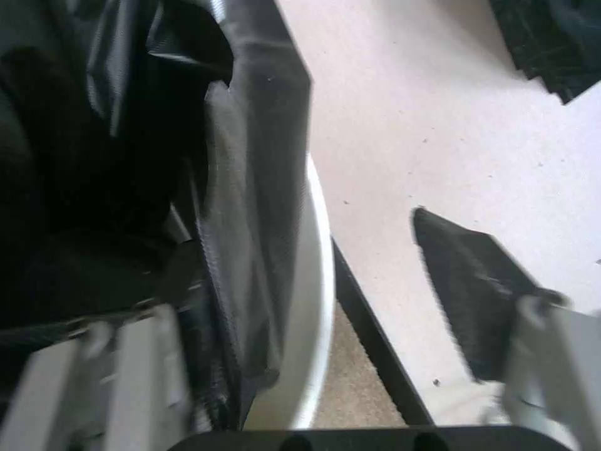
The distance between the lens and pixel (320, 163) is 52.9 centimetres.
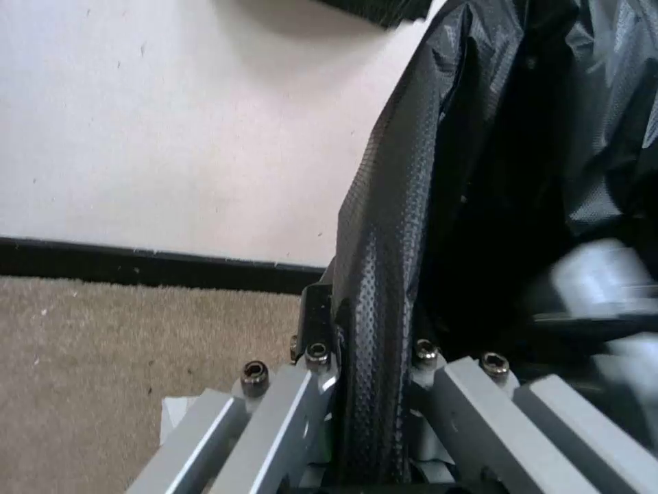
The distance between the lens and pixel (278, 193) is 52.9 centimetres.
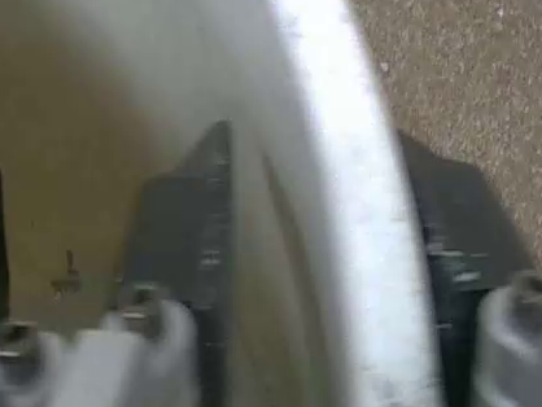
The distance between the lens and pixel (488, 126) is 38.0 centimetres.
